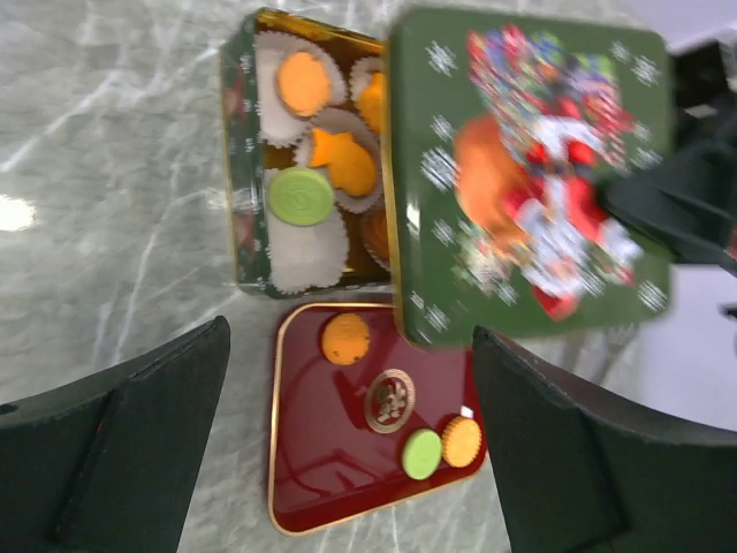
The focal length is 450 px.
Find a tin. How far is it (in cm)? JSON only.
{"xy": [238, 173], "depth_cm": 28.2}
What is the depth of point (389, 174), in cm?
22.1
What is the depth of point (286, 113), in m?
0.318
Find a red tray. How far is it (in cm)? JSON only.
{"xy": [334, 484], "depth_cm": 35.8}
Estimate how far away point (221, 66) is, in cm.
29.3
